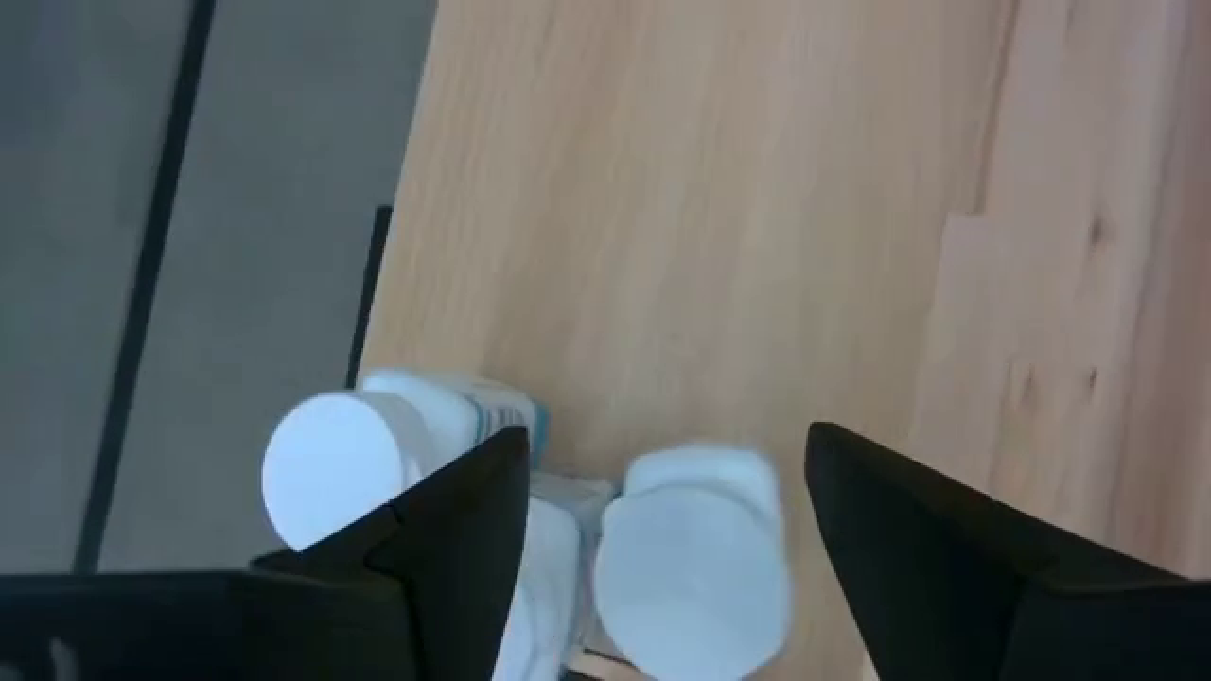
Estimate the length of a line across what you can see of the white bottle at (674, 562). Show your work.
Real size: about 3.8 cm
Opposite edges: (596, 562), (786, 562)
Size in pixels = 786 - 596 = 190 px
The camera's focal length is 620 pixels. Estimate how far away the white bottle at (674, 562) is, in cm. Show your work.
Depth = focal length * real size / size in pixels = 620 * 3.8 / 190 = 12.4 cm
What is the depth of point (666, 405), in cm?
20.7
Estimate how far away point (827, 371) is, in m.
0.20
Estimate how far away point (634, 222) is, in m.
0.21
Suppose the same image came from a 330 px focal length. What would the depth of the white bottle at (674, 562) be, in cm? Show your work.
Depth = focal length * real size / size in pixels = 330 * 3.8 / 190 = 6.6 cm
